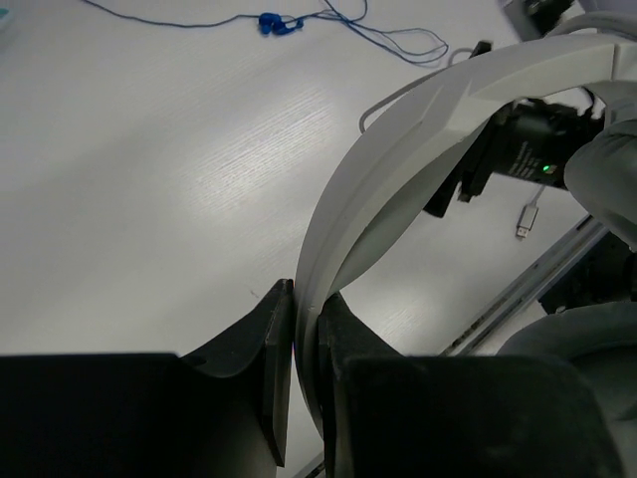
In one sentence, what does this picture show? A black gripper is at a curved white band over a pale table that has a blue cord, a cable and a black device on it.
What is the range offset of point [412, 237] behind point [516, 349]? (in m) 0.295
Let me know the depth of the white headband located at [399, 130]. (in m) 0.101
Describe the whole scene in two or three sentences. A black gripper reaches in from the bottom of the view, with a curved white band between its fingers above a pale tabletop. A thin blue cord with small blue pieces lies at the top, and a black device with a small green light is partly hidden behind the band. A grey cable end with a metal plug lies near the table's edge on the right.
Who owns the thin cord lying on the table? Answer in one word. Unknown
